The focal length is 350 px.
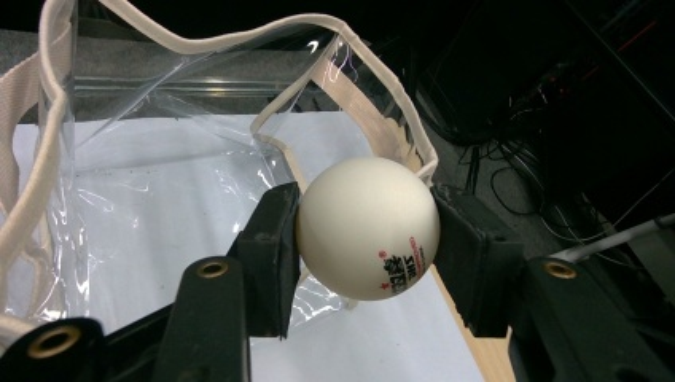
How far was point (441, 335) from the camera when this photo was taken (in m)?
0.386

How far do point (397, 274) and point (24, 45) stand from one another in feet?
5.108

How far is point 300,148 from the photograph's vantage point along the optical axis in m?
0.442

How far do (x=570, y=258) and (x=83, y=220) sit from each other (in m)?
1.678

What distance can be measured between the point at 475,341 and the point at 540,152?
162.1 centimetres

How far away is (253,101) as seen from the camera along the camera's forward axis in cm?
127.7

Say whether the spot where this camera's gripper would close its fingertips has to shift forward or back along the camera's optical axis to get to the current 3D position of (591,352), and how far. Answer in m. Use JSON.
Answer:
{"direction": "back", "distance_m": 0.066}

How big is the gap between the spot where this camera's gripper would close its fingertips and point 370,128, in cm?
23.1

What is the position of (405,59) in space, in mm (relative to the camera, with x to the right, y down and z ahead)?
(277, -530, 1400)

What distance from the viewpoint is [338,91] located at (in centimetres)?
33.2

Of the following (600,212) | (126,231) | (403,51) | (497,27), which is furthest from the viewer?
(600,212)

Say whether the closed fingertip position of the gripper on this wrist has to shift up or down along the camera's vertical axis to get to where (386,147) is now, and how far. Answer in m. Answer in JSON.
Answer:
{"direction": "up", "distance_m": 0.046}

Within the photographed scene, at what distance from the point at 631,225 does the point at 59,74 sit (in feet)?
5.944

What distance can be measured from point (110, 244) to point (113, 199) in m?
0.046

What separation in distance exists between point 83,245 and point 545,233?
5.479 ft

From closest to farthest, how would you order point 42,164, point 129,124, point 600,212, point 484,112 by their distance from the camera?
point 42,164 → point 129,124 → point 484,112 → point 600,212

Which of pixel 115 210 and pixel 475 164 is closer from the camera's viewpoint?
pixel 115 210

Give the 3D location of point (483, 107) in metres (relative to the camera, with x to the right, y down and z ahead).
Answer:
(0.627, -0.356, 1.479)

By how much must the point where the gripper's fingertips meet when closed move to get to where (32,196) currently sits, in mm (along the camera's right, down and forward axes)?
(-114, -4, 6)

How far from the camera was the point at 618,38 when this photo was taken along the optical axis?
1477mm

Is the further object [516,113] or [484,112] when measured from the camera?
[516,113]

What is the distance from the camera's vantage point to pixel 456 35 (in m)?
1.290

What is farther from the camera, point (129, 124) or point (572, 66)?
point (572, 66)

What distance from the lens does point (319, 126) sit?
1.559 feet

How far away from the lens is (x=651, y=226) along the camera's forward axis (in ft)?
3.904

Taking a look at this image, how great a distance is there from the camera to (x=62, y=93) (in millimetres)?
146

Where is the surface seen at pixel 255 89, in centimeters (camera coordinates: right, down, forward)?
(-30.6, -37.9, 130.1)
